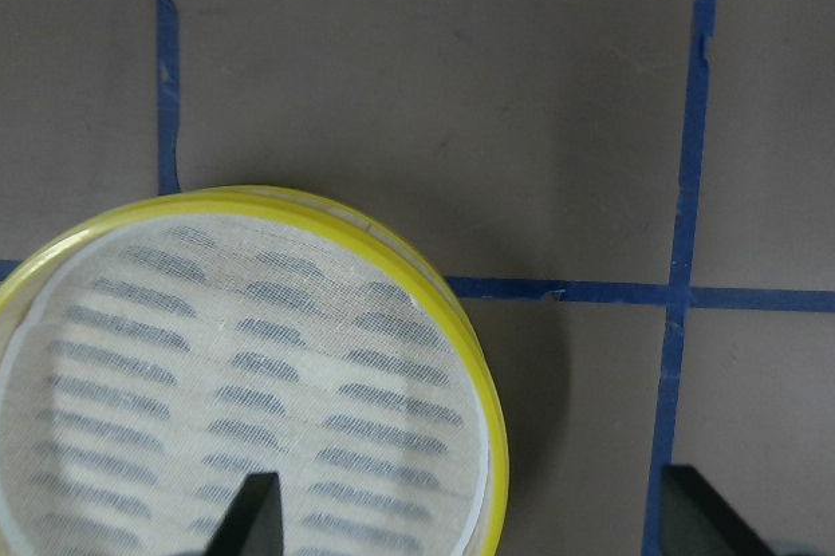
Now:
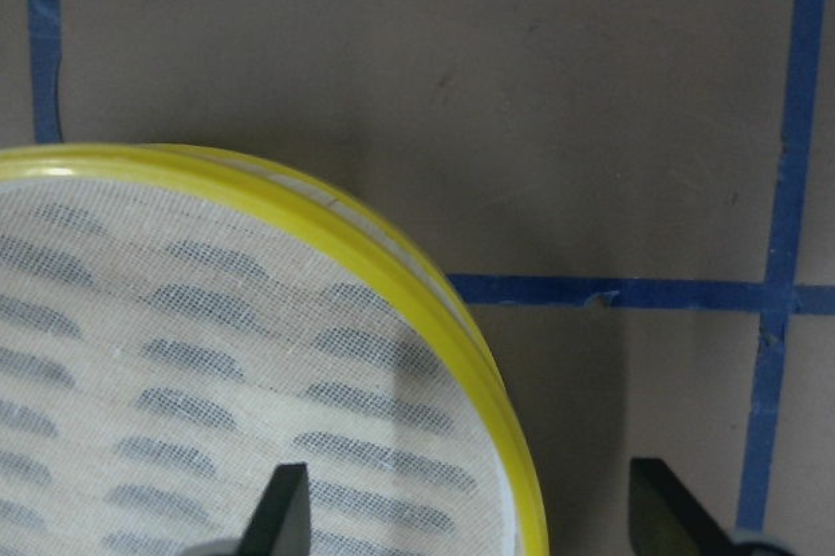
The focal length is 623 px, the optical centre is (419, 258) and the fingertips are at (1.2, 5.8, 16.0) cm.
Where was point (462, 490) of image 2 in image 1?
[453, 425]
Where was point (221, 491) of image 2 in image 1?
[288, 424]
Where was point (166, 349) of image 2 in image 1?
[254, 325]
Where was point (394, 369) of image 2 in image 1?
[408, 340]
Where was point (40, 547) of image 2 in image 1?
[160, 464]
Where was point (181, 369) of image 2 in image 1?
[263, 339]
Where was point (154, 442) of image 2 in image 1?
[243, 389]
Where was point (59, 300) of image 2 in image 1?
[183, 291]
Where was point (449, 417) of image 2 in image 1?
[445, 373]
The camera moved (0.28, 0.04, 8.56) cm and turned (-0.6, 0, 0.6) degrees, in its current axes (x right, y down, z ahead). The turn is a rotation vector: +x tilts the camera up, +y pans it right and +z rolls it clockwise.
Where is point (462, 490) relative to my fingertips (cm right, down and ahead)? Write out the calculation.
In image 1: (453, 425)
Lens distortion: small
Corrected for the turn = (453, 425) rotated by (0.6, 0, -0.6) degrees = (455, 418)
Shift in y = 418 - 490 = -72 px
Pixels from centre = 418 - 258 = 160 px
Depth = (focal length · move down - pixels from centre · move ahead) / shift = (623 · 0.04 - 160 · 8.56) / (-72) = (24.92 - 1369.6) / (-72) = -1344.68 / (-72) = 18.7 cm
Right of the camera = (x - centre x) · depth / focal length = (462 - 419) · 18.7 / 623 = 1.3 cm
Down from the camera = (y - centre y) · depth / focal length = (490 - 258) · 18.7 / 623 = 7.0 cm
From the fingertips = (right, down, depth) - fingertips = (1.3, 7.0, 18.7) - (1.2, 5.8, 16.0) = (0.1, 1.2, 2.7) cm
Would the fingertips close on that exact spot? no
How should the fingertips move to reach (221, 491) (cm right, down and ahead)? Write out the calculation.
In image 1: (288, 424)
Lens distortion: small
Corrected for the turn = (288, 424) rotated by (0.6, 0, -0.6) degrees = (290, 418)
Shift in y = 418 - 491 = -73 px
Pixels from centre = 418 - 258 = 160 px
Depth = (focal length · move down - pixels from centre · move ahead) / shift = (623 · 0.04 - 160 · 8.56) / (-73) = (24.92 - 1369.6) / (-73) = -1344.68 / (-73) = 18.4 cm
Right of the camera = (x - centre x) · depth / focal length = (221 - 419) · 18.4 / 623 = -5.8 cm
Down from the camera = (y - centre y) · depth / focal length = (491 - 258) · 18.4 / 623 = 6.9 cm
From the fingertips = (right, down, depth) - fingertips = (-5.8, 6.9, 18.4) - (1.2, 5.8, 16.0) = (-7.0, 1.1, 2.4) cm
Would the fingertips close on that exact spot? no
